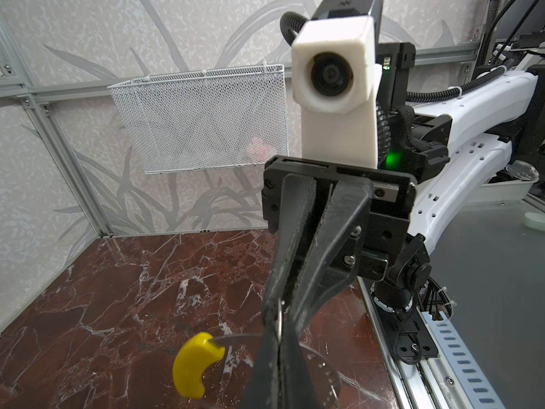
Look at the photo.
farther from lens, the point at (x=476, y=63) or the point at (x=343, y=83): The point at (x=476, y=63)
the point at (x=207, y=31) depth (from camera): 50.2 centimeters
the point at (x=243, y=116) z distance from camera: 54.7 centimeters
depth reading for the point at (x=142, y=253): 62.0 centimeters
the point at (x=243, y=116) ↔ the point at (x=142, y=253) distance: 42.4 centimeters
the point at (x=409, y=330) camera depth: 36.5 centimeters
